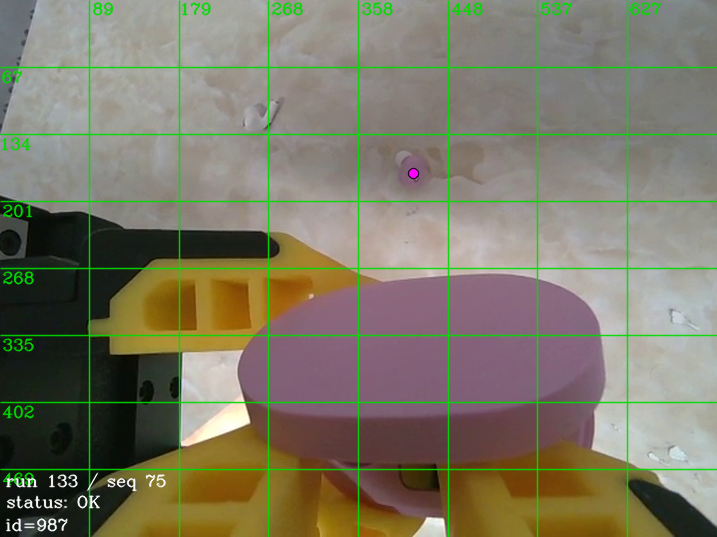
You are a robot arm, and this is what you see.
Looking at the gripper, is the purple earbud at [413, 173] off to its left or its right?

Right

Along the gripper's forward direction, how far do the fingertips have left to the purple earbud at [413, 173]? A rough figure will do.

244 mm

